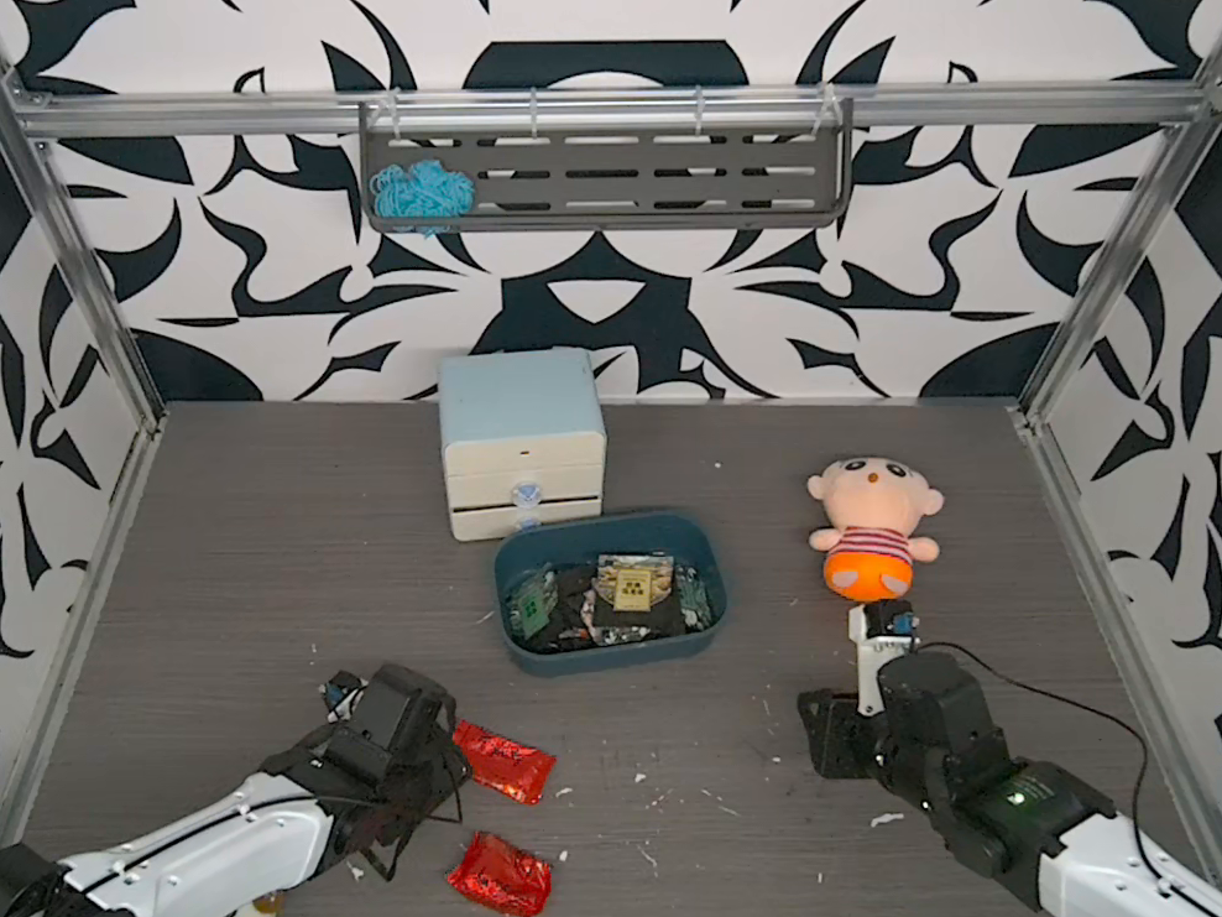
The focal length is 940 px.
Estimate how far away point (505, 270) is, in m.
1.11
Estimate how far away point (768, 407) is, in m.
1.26
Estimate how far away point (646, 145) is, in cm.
95.3
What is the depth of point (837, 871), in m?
0.86
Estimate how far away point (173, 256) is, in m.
1.09
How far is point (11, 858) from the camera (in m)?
0.47
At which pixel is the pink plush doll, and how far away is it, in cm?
(872, 546), 101.1 cm
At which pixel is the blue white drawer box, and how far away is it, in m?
(526, 437), 0.984 m
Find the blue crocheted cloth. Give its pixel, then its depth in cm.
(426, 193), 92.5 cm
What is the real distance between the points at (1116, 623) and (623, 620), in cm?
58.6
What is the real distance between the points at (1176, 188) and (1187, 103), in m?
0.09
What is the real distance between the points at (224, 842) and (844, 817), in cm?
59.2
